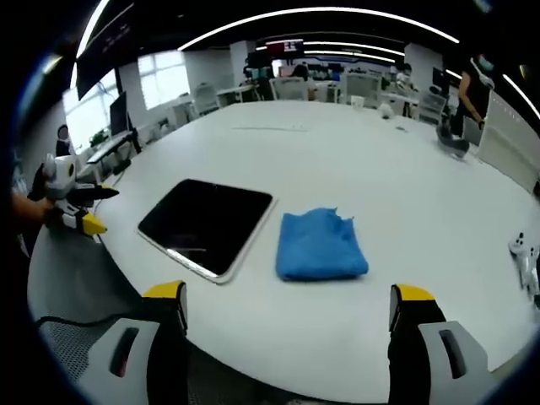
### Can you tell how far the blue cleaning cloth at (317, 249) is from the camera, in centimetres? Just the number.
19.0

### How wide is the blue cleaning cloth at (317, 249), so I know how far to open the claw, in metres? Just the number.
0.094

